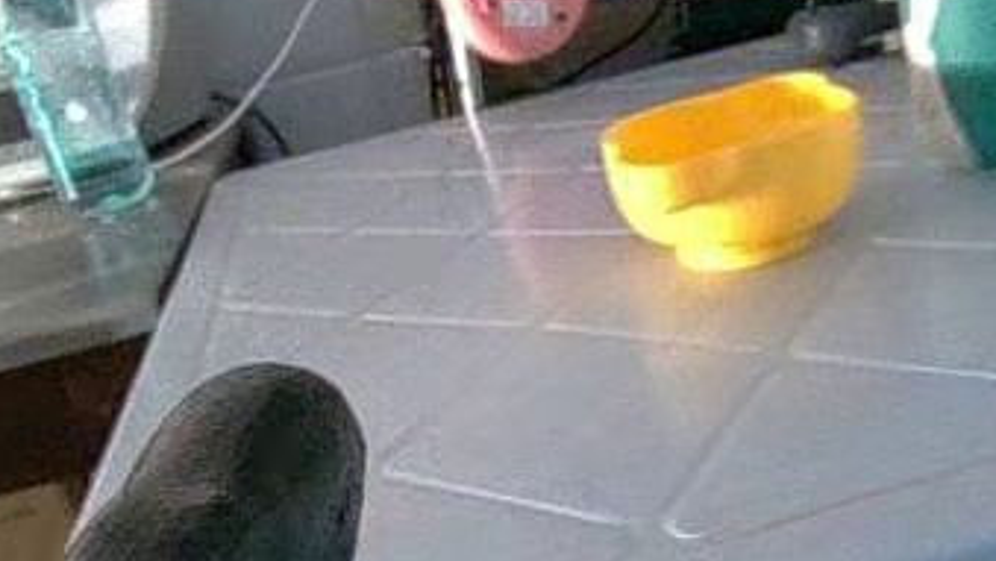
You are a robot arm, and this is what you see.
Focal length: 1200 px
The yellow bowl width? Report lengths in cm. 9.3 cm
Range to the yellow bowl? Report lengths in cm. 42.0 cm
